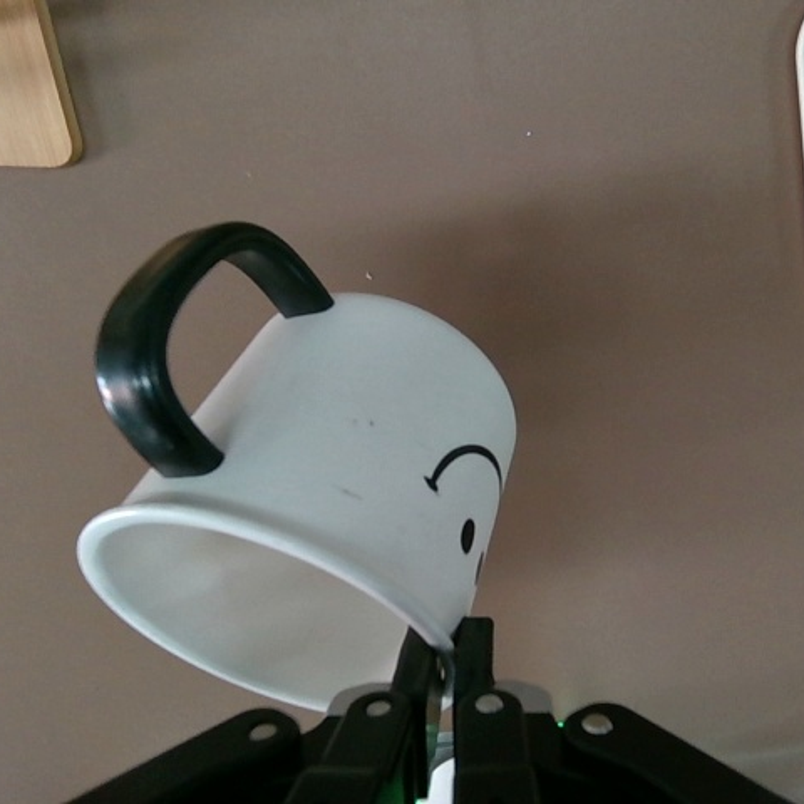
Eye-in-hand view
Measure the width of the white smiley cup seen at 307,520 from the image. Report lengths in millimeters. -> Approximately 94 millimetres.
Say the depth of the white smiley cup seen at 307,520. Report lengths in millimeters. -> Around 129 millimetres.
